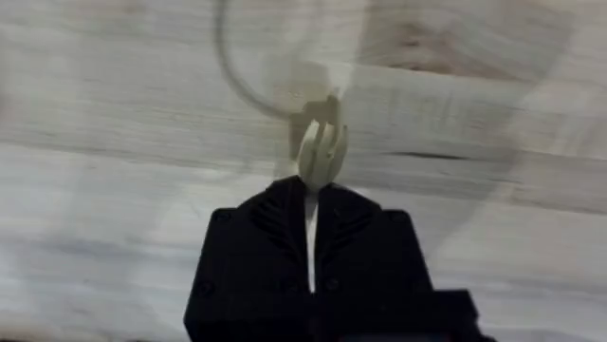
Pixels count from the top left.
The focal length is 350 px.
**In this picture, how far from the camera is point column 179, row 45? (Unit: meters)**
0.216 m

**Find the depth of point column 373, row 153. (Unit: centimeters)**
24.8 cm

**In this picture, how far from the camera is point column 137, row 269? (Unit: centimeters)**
32.9 cm

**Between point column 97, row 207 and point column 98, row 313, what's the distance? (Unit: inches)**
6.0 in

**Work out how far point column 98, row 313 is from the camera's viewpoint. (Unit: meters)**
0.369 m

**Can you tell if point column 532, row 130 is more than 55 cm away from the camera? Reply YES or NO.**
NO

